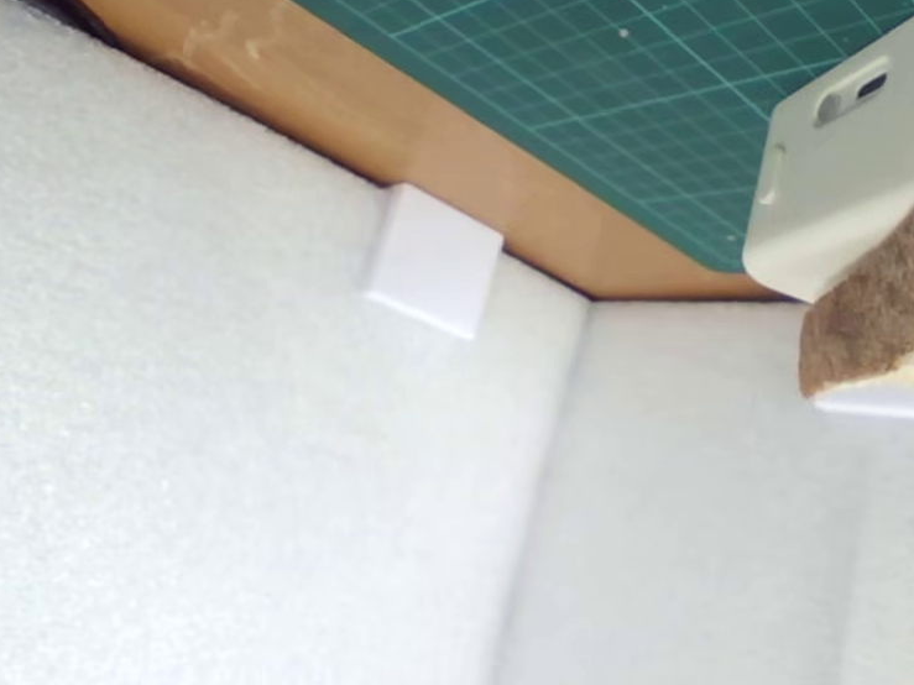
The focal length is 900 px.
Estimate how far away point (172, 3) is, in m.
0.369
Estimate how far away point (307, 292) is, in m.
0.464
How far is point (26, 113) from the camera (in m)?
0.388
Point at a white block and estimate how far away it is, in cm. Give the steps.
Pixel: (433, 266)
Opposite edges: (415, 317), (450, 207)
Size in pixels = √((450 − 415)² + (317 − 207)²) = 115 px
True size ≈ 6.6 cm
Depth = focal length × true size ÷ size in pixels = 900 × 6.6 ÷ 115 = 51.7 cm
